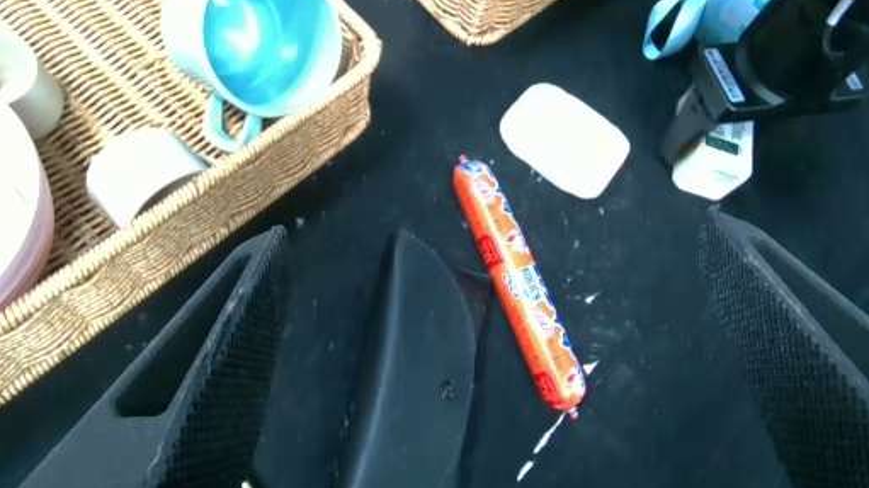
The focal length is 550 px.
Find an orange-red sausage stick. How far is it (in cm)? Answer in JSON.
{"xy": [516, 284], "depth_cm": 32.7}
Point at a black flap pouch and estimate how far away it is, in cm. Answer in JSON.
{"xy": [410, 395], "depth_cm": 28.0}
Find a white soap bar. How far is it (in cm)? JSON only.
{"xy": [565, 140], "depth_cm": 39.4}
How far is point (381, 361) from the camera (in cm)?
28.2
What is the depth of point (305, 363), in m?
0.311
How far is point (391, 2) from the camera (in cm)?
42.1
